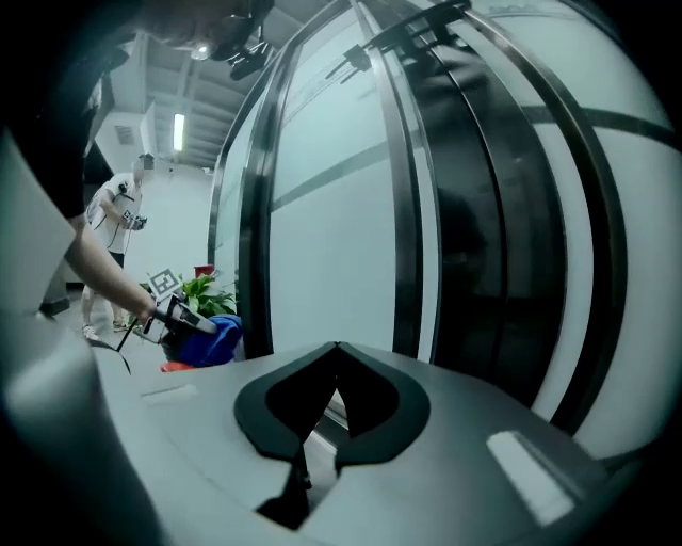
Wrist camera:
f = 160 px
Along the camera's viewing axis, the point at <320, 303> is 40.8 centimeters out.
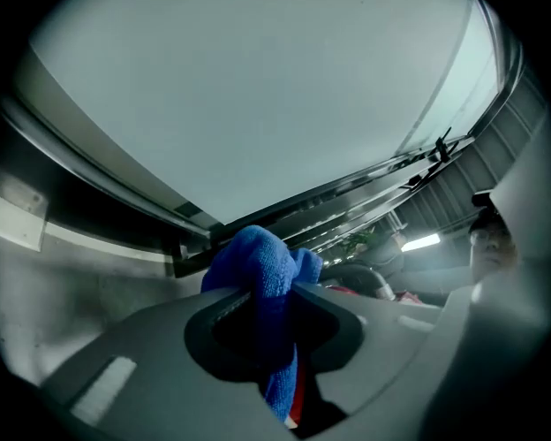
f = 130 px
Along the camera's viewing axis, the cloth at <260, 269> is 8.7 centimeters out.
